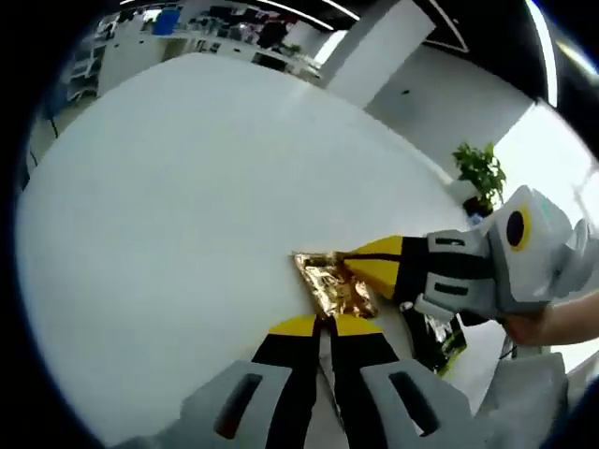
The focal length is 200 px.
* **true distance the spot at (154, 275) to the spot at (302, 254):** 105mm.
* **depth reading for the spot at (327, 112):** 472mm.
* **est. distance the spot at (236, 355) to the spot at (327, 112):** 553mm.
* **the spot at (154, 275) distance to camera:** 83mm.
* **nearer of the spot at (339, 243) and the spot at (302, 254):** The spot at (302, 254).
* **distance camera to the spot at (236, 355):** 84mm.
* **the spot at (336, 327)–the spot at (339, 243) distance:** 93mm.
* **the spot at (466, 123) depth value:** 1749mm.
